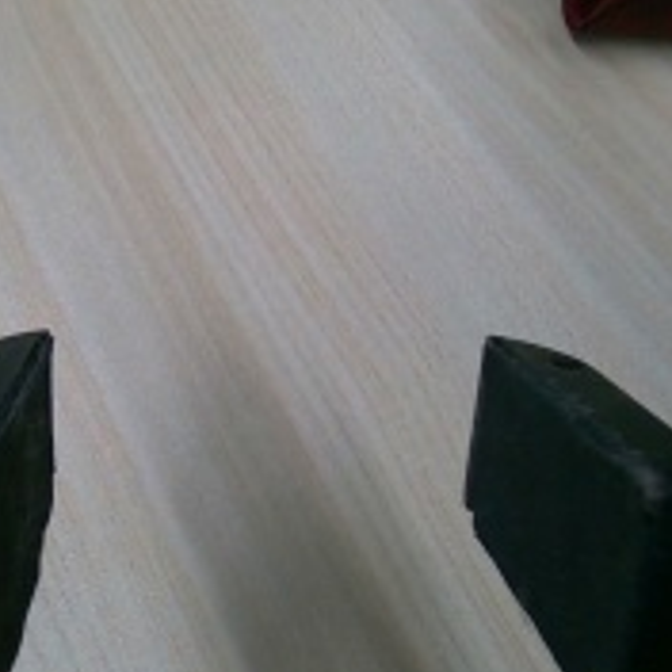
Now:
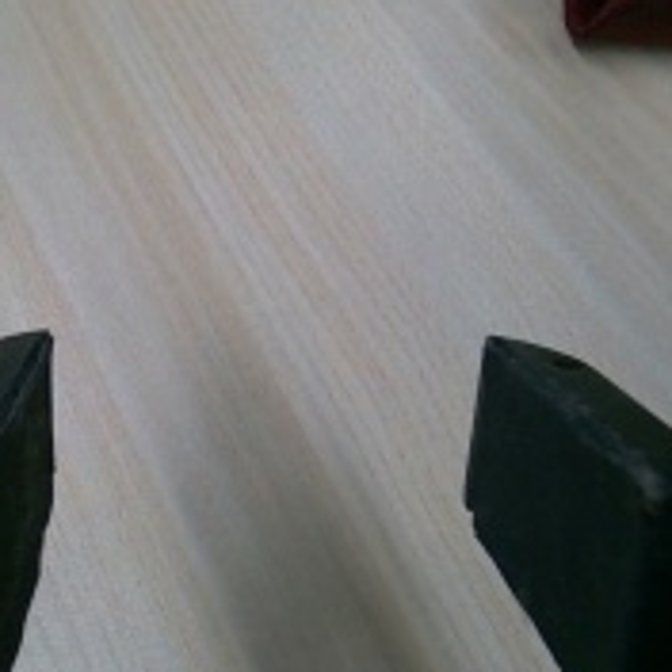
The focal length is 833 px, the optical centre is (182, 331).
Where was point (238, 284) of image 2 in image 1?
[231, 284]
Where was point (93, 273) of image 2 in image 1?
[84, 272]
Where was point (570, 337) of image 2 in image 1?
[570, 337]
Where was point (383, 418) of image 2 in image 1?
[378, 420]
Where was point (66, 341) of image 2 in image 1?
[59, 342]
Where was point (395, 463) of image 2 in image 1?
[390, 466]
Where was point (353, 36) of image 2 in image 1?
[347, 30]
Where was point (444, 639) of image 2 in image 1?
[440, 645]
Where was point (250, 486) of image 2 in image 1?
[243, 490]
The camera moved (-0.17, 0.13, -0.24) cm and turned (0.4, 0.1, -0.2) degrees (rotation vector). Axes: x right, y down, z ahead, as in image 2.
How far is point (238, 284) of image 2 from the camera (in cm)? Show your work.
Same point in image 1: (231, 284)
Lens distortion: small
Without the rotation = (231, 284) rotated by (-0.4, -0.1, 0.2) degrees = (230, 290)
Parallax in x = 230 − 238 = -8 px, too small to triangulate
Estimated depth ≈ 15.5 cm
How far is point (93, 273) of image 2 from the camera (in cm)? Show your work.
Same point in image 1: (84, 272)
Lens distortion: small
Without the rotation = (84, 272) rotated by (-0.4, -0.1, 0.2) degrees = (83, 277)
Parallax in x = 83 − 93 = -10 px
Pixels from centre = 83 − 182 = -99 px
Depth = (focal length × move right − pixels from centre × move ahead) / parallax = (833 × (-0.17) − (-99) × (-0.24)) / (-10) = (-141.61 − 23.76) / (-10) = -165.37 / (-10) = 16.5 cm
